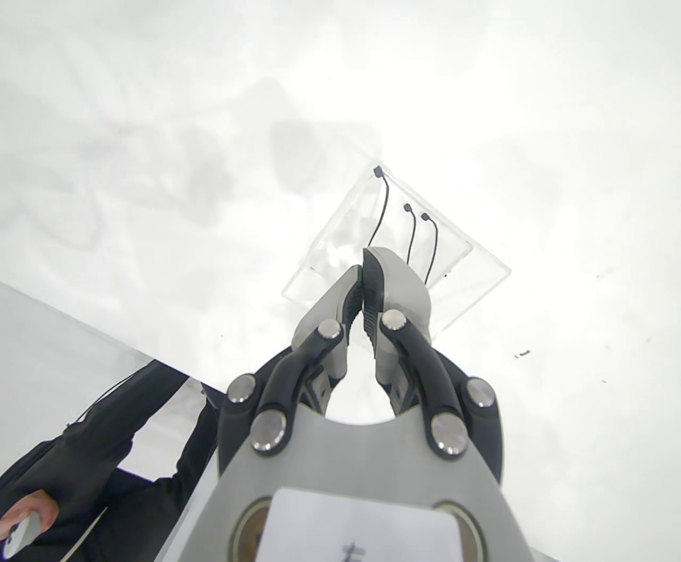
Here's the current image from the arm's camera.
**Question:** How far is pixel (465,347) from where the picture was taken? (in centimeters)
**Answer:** 19.1 centimeters

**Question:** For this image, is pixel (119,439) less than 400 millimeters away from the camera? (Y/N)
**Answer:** N

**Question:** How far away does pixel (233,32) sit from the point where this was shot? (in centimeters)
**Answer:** 12.5 centimeters

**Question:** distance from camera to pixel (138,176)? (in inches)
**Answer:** 6.1 inches

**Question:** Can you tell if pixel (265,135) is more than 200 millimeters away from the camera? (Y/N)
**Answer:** N

